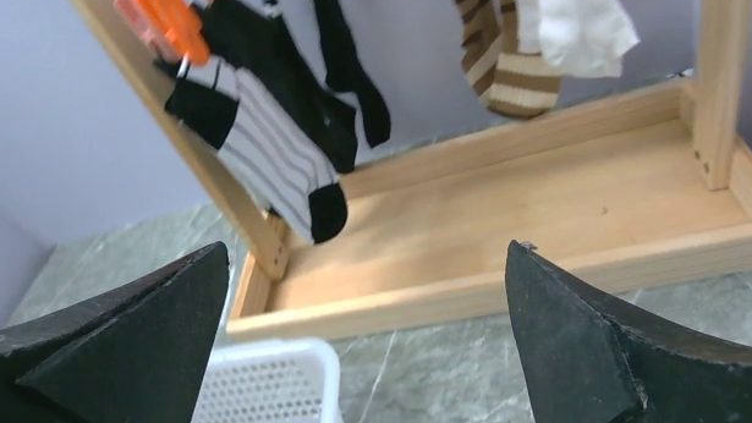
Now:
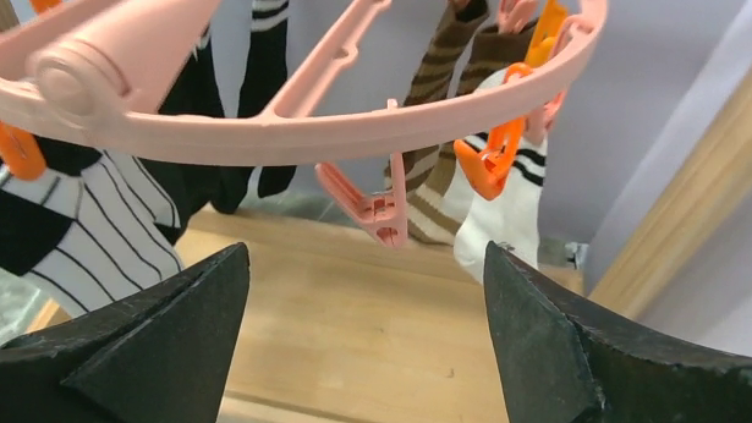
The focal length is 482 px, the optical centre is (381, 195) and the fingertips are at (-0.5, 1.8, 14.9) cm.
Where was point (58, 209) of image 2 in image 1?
[225, 90]
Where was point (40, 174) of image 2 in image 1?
[207, 59]
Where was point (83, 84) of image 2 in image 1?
out of view
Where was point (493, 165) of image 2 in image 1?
out of view
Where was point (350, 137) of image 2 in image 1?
out of view
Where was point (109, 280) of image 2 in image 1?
[281, 163]
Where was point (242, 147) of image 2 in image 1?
out of view
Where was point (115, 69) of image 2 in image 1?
out of view
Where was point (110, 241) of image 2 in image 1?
[269, 128]
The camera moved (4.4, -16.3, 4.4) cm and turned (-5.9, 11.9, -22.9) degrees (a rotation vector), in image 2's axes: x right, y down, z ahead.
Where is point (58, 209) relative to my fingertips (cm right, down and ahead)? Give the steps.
In image 1: (225, 90)
Lens distortion: small
Without the rotation = (225, 90) rotated by (5.9, -11.9, 22.9) degrees = (172, -55)
Parallax in y = -55 − 209 = -264 px
Pixels from centre = -55 − 195 = -250 px
Depth = (focal length × move down − pixels from centre × move ahead) / parallax = (482 × (-16.3) − (-250) × 4.4) / (-264) = (-7856.6 − (-1100)) / (-264) = -6756.6 / (-264) = 25.6 cm
Right of the camera ≈ -17.4 cm
Down from the camera ≈ 0.8 cm
Offset = (right, down, depth) − fingertips = (-17.4, 0.8, 25.6) − (-0.5, 1.8, 14.9) = (-16.9, -1.0, 10.7) cm
Would the fingertips close on that exact spot? no
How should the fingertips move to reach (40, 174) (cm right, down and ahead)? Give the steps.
In image 1: (207, 59)
Lens distortion: small
Without the rotation = (207, 59) rotated by (5.9, -11.9, 22.9) degrees = (165, -98)
Parallax in y = -98 − 174 = -272 px
Pixels from centre = -98 − 195 = -293 px
Depth = (focal length × move down − pixels from centre × move ahead) / parallax = (482 × (-16.3) − (-293) × 4.4) / (-272) = (-7856.6 − (-1289.2)) / (-272) = -6567.4 / (-272) = 24.1 cm
Right of the camera ≈ -17.3 cm
Down from the camera ≈ -1.1 cm
Offset = (right, down, depth) − fingertips = (-17.3, -1.1, 24.1) − (-0.5, 1.8, 14.9) = (-16.8, -2.9, 9.2) cm
Would the fingertips close on that exact spot? no
